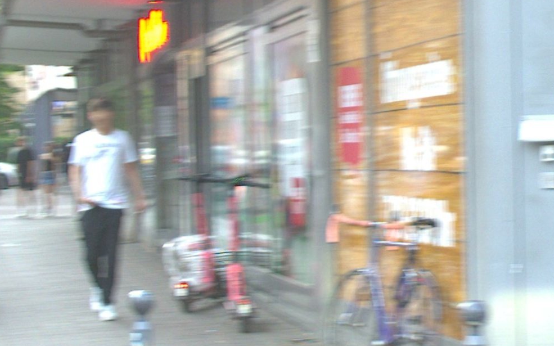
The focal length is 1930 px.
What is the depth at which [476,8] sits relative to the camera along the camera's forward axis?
10.1 meters

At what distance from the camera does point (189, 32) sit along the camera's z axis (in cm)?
2391

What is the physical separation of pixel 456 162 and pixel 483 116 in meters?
0.73

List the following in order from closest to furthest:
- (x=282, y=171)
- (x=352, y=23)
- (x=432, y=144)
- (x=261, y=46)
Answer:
(x=432, y=144), (x=352, y=23), (x=282, y=171), (x=261, y=46)

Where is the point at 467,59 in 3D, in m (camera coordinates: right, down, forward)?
(1.03, -0.61, 10.38)

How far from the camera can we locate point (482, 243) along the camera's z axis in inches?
395

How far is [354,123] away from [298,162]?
2.50 metres

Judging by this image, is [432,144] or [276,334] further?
[276,334]

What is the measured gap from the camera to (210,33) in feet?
73.4

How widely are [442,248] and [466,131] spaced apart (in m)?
0.82

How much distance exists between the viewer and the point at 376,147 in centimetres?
1270

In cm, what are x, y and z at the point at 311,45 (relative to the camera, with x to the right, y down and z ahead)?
(27, -99, 1509)

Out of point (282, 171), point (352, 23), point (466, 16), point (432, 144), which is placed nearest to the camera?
point (466, 16)

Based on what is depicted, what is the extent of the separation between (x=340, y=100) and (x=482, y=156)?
3.77 meters

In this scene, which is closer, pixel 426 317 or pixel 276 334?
pixel 426 317

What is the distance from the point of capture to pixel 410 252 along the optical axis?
1189cm

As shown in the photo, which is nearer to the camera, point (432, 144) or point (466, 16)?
point (466, 16)

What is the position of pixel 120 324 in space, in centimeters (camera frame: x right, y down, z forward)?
(-130, 125, 1610)

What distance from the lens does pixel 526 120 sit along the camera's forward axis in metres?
9.59

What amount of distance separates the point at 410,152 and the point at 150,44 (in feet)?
58.9

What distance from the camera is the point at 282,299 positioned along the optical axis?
16603 millimetres

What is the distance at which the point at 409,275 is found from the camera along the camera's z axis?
38.9ft

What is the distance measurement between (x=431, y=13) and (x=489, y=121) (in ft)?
4.56
